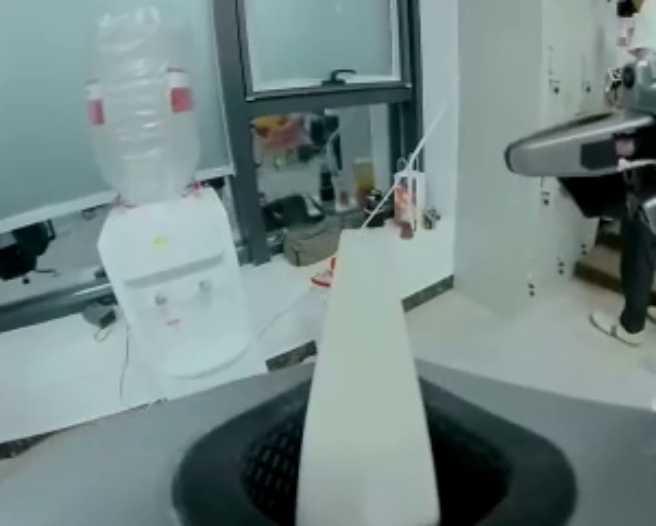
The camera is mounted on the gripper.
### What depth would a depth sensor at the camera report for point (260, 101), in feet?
4.0

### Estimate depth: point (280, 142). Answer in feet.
5.0

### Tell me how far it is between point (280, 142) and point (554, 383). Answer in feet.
5.3

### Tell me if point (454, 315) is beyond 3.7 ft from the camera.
yes

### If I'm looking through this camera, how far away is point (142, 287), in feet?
2.5

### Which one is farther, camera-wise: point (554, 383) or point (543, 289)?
point (543, 289)

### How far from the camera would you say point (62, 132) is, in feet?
3.3

